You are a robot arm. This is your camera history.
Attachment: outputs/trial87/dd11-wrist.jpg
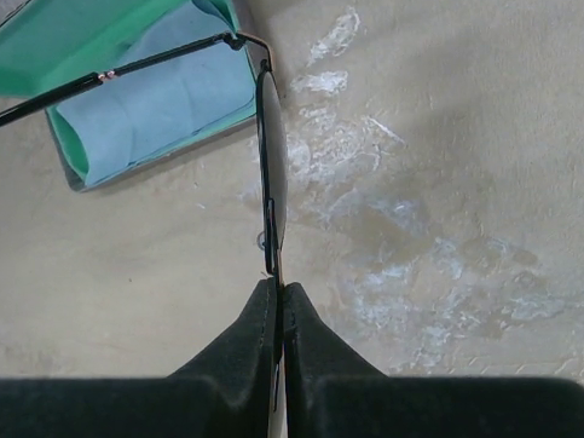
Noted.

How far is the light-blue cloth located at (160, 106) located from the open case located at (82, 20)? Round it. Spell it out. six centimetres
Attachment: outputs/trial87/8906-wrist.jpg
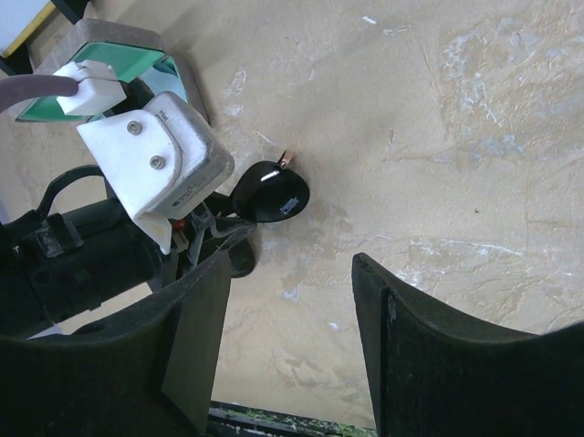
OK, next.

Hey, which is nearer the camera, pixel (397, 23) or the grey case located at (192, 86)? pixel (397, 23)
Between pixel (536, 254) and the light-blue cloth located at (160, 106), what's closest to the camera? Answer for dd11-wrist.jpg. pixel (536, 254)
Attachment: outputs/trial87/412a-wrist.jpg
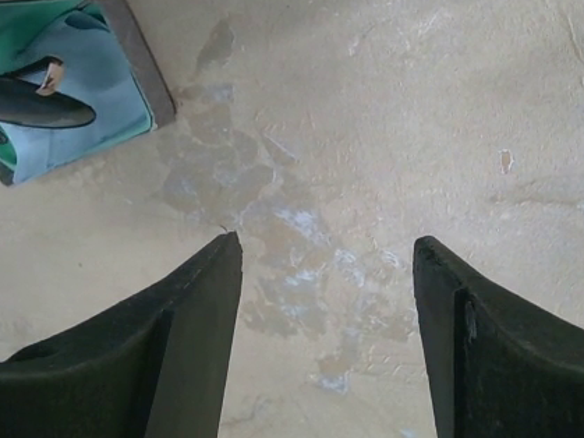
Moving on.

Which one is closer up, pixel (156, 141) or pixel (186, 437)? pixel (186, 437)
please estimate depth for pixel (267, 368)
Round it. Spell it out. thirty-four centimetres
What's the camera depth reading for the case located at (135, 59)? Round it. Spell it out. twenty-six centimetres
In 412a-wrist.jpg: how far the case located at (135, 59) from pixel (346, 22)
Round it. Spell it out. eleven centimetres
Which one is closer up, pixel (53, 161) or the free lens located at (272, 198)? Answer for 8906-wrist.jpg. the free lens located at (272, 198)
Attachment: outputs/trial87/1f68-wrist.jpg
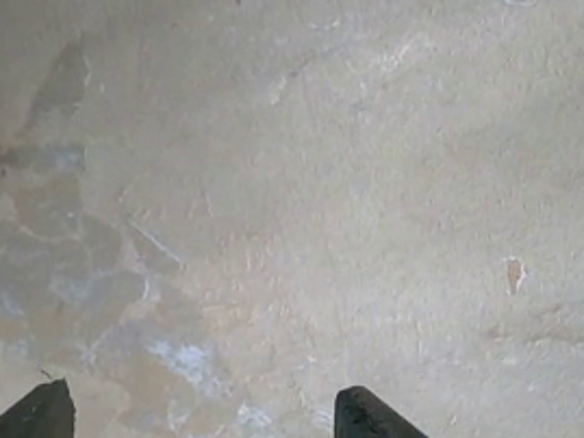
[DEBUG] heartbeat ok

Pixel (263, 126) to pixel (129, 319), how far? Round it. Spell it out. eight centimetres
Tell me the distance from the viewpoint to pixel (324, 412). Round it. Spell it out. twenty-four centimetres
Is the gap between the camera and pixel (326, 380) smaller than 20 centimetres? no
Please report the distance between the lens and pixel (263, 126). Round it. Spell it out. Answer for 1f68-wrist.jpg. twenty-two centimetres
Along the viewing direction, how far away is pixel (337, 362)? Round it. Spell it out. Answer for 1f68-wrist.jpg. twenty-four centimetres
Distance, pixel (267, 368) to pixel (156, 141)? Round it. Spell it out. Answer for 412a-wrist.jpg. fifteen centimetres
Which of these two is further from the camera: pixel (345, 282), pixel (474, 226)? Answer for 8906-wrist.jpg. pixel (345, 282)
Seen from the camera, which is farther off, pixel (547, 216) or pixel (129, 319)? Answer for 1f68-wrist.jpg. pixel (129, 319)
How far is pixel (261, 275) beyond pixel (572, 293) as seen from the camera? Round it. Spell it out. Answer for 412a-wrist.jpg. nine centimetres
